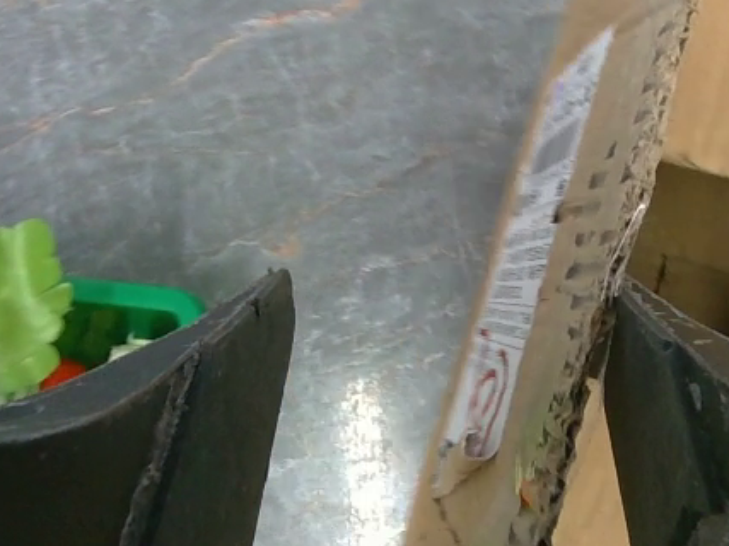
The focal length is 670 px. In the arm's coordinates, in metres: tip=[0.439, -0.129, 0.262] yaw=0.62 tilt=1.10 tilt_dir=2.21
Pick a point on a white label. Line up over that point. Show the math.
White label: pixel (552, 174)
Spot straight below the gripper: (462, 335)
Gap right in the picture ≈ 0.028 m
Gap up in the picture ≈ 0.031 m
Picture right, in the arm's axes = (cos(yaw), sin(yaw)) = (cos(0.62), sin(0.62)) = (0.814, 0.581)
Picture up, in the arm's axes = (-sin(yaw), cos(yaw)) = (-0.581, 0.814)
Move = gap right × picture right + gap up × picture up = 0.028 × (0.814, 0.581) + 0.031 × (-0.581, 0.814) = (0.005, 0.042) m
Goal = tip + move = (0.439, -0.129) + (0.005, 0.042) = (0.444, -0.087) m
Length of the move = √(0.005² + 0.042²) = 0.042 m
Lined up before the move (within 0.02 m)? 0.042 ≥ 0.02, so no
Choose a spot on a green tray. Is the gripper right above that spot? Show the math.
Green tray: pixel (111, 311)
Spot straight below the gripper: (462, 335)
Gap right in the picture ≈ -0.197 m
Gap up in the picture ≈ 0.014 m
Picture right, in the arm's axes = (cos(yaw), sin(yaw)) = (cos(0.62), sin(0.62)) = (0.814, 0.581)
Picture up, in the arm's axes = (-sin(yaw), cos(yaw)) = (-0.581, 0.814)
Move = gap right × picture right + gap up × picture up = -0.197 × (0.814, 0.581) + 0.014 × (-0.581, 0.814) = (-0.168, -0.103) m
Goal = tip + move = (0.439, -0.129) + (-0.168, -0.103) = (0.271, -0.232) m
Length of the move = √((-0.168)² + (-0.103)²) = 0.197 m
Lined up (within 0.02 m)? 0.197 ≥ 0.02, so no
